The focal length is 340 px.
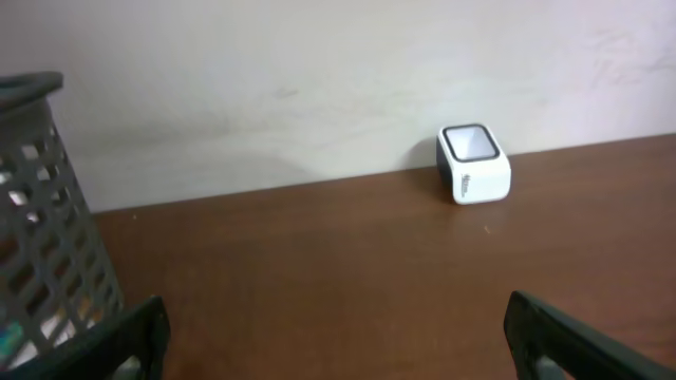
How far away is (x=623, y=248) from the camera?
1.398 feet

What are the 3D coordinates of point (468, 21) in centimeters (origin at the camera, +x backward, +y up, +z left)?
(-53.2, 26.5, -20.2)

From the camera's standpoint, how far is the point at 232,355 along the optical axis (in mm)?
357

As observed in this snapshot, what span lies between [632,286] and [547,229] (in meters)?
0.115

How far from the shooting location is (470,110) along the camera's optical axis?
1.999 ft

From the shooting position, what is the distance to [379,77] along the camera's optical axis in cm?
56.7

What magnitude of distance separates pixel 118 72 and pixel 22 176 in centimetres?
35.7

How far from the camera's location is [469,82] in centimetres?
58.4

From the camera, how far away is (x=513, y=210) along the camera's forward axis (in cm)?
51.5

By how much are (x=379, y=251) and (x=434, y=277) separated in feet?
0.271

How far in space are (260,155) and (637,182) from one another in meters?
0.628

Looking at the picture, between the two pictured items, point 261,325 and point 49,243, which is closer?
point 49,243

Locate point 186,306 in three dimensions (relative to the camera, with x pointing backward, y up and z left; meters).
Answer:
(-0.421, -0.143, 0.188)

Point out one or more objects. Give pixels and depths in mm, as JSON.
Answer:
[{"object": "basket wall", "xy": [43, 232], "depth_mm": 264}]

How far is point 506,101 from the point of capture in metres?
0.606

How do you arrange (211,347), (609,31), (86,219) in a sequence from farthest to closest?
(609,31), (211,347), (86,219)

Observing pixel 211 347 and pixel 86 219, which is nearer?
pixel 86 219

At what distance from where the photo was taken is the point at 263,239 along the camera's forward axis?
52.1cm
